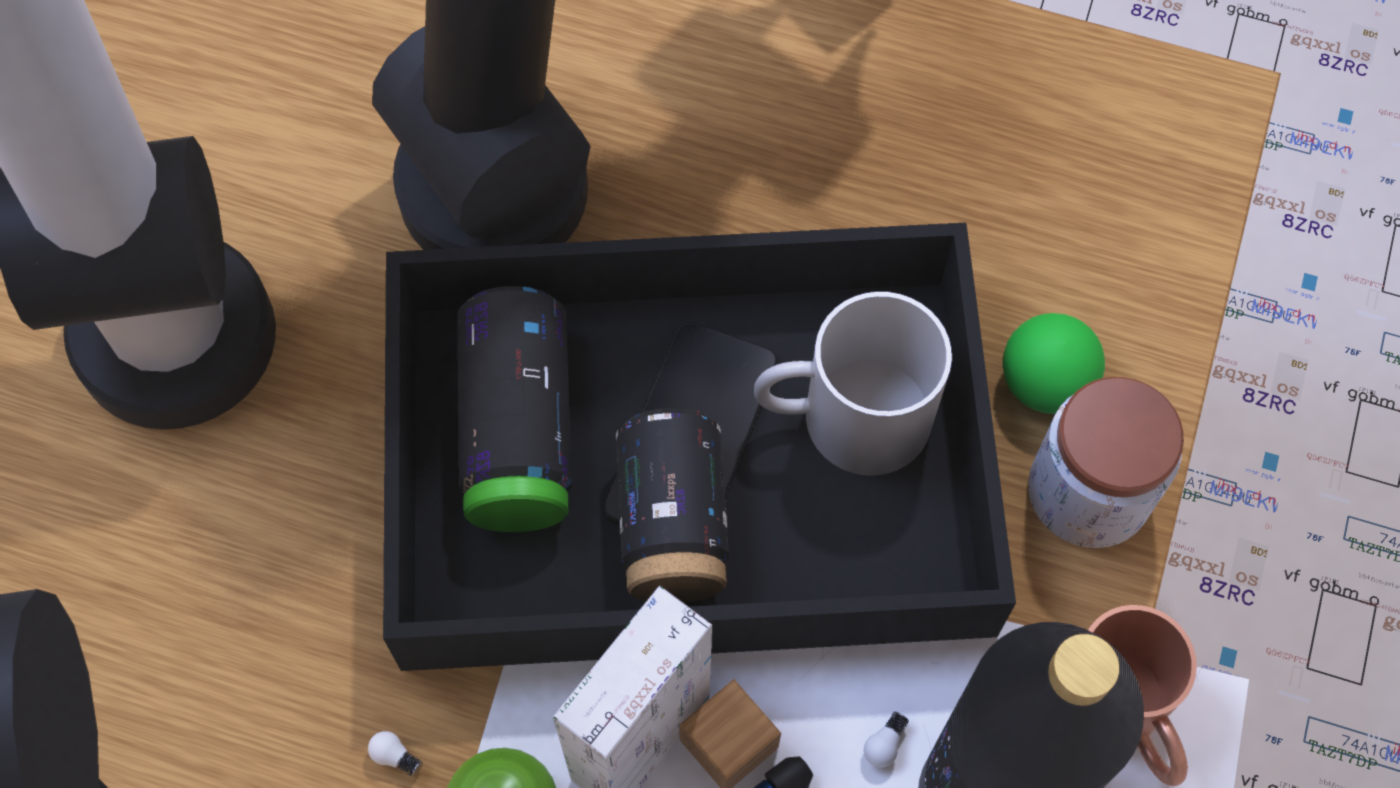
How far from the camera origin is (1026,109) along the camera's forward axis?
135.5 cm

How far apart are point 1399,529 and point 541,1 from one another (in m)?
1.265

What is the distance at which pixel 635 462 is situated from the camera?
116.8 centimetres

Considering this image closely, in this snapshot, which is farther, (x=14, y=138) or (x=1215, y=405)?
(x=1215, y=405)

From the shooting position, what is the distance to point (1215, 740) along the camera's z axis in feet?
3.843

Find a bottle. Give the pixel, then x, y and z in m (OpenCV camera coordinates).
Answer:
[1041, 715], at (0.164, 0.154, 0.899)

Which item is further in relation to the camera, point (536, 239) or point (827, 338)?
point (536, 239)

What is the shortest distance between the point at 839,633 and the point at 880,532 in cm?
8.6

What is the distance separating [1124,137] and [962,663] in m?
0.412

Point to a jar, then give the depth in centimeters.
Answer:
(1106, 462), 113.4 centimeters

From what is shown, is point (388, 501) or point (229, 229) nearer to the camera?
point (388, 501)

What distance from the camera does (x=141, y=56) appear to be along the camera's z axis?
1369 mm

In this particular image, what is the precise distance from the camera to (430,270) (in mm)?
1228

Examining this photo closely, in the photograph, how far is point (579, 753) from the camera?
1.046 metres

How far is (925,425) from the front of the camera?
1190 mm

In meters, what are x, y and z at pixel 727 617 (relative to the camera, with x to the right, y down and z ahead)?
(0.016, 0.134, 1.124)

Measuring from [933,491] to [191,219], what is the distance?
50.0 cm

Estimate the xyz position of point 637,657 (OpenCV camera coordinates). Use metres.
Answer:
(-0.034, 0.143, 1.018)

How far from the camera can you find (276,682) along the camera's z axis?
3.891ft
